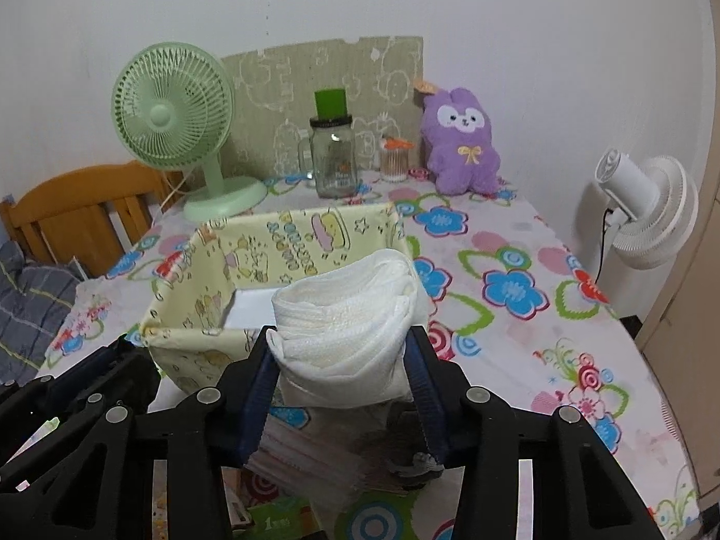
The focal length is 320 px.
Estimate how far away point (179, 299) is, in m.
0.238
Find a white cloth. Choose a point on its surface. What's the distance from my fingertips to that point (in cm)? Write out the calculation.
Where the fingertips would meet: pixel (345, 340), depth ≈ 12.9 cm
White cloth: pixel (337, 346), depth ≈ 10.5 cm
Ahead = object depth - fingertip depth = 10.5 - 12.9 = -2.4 cm
Right of the fingertips ≈ -0.3 cm
Down from the fingertips ≈ -0.5 cm
Total distance = √(ahead² + right² + down²) = √((-2.4)² + (-0.3)² + (-0.5)²) = 2.5 cm
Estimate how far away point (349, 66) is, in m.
0.543
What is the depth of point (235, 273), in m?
0.333
